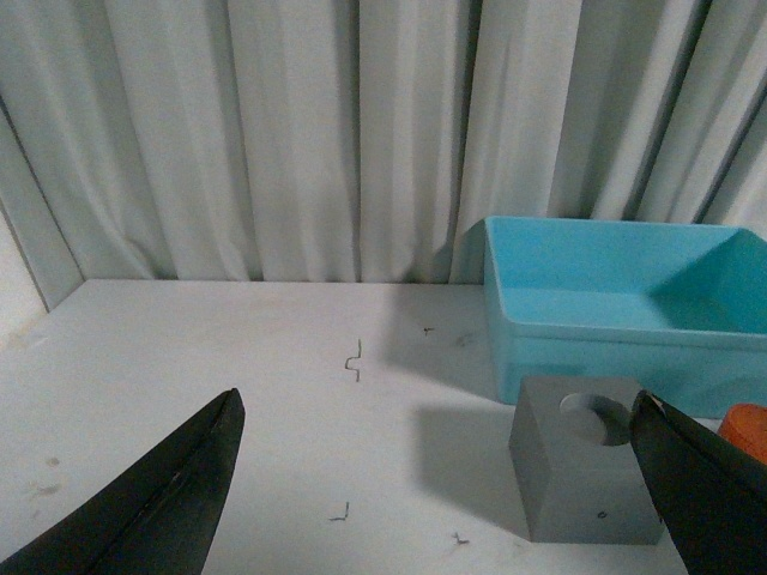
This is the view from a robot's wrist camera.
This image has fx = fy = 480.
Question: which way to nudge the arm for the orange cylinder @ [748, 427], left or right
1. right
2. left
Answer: 1

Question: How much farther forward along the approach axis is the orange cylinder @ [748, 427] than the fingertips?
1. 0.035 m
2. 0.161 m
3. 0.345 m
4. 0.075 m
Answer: 2

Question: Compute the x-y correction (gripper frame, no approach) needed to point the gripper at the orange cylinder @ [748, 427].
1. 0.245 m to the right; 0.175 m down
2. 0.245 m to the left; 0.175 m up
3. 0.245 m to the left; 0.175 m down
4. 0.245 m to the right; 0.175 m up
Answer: 1

